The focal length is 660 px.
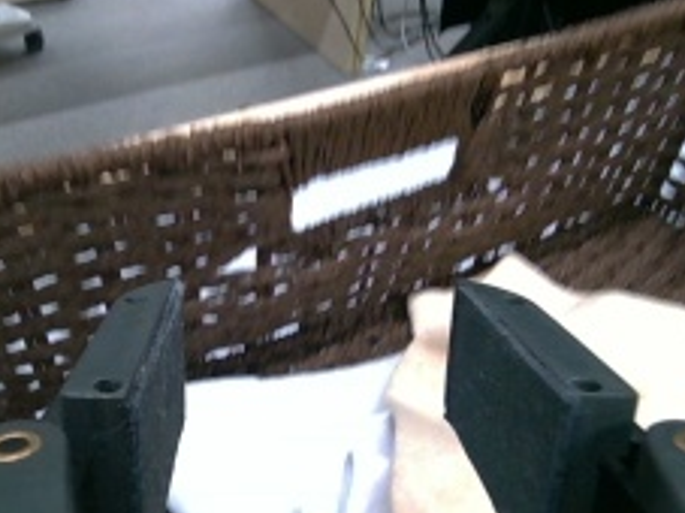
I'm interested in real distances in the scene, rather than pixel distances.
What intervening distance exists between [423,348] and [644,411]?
0.264ft

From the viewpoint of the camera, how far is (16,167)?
0.17 metres

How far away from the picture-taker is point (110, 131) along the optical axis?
4.768 feet

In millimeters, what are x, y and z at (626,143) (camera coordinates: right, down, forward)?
(129, -51, 326)

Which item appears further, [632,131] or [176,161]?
[632,131]

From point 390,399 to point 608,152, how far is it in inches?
6.64

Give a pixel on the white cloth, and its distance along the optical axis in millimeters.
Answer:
[273, 478], 209 millimeters

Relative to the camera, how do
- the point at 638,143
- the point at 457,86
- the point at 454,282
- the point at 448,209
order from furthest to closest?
1. the point at 638,143
2. the point at 454,282
3. the point at 448,209
4. the point at 457,86

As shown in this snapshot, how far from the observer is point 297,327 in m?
0.27

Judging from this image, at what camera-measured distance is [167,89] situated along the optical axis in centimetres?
161.6

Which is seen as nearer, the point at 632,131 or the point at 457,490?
the point at 457,490

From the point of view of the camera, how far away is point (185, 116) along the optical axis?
1532 mm

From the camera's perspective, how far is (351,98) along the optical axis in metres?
0.22

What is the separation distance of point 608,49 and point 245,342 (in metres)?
0.18

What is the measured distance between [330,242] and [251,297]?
3.7 cm

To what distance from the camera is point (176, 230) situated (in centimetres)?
21.0

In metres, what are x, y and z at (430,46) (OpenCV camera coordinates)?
(0.223, -0.552, 1.810)

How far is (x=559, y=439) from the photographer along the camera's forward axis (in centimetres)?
7.5
